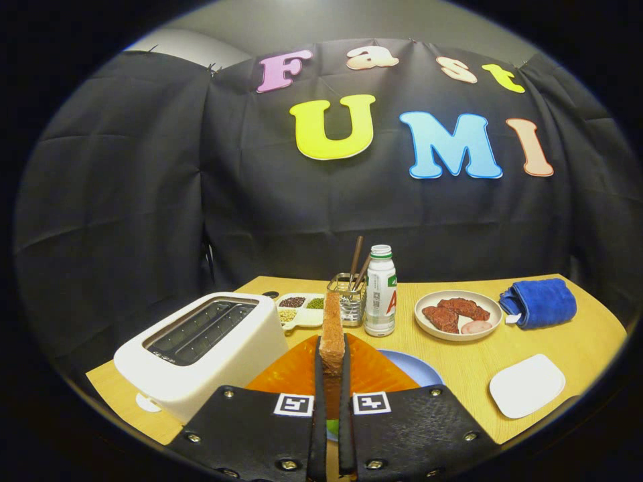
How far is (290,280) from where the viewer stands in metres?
0.739

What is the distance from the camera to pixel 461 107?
510 millimetres

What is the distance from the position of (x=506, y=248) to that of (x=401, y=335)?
0.574 m

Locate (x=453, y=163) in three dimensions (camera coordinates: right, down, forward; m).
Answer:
(0.434, -0.302, 0.572)

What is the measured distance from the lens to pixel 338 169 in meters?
0.668

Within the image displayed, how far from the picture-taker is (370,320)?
14.83 inches

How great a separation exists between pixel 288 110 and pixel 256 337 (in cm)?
83.1

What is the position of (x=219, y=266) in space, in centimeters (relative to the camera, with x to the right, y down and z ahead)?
(-44.0, 12.2, 84.8)

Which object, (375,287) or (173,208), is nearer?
(375,287)

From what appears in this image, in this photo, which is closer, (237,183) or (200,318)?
(200,318)

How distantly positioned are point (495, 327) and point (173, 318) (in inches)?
21.45

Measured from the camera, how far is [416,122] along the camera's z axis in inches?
22.67

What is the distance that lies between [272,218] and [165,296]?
0.547 m

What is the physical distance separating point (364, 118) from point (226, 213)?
656 mm

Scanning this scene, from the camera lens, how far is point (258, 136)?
0.704m

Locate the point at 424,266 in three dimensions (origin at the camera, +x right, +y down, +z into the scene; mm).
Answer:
(343, 98, 655)

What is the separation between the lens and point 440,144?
57.2 cm

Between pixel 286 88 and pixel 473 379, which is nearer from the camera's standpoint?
pixel 473 379

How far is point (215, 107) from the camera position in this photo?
2.372ft

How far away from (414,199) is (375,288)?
41.7 cm

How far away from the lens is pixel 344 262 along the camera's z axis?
712mm
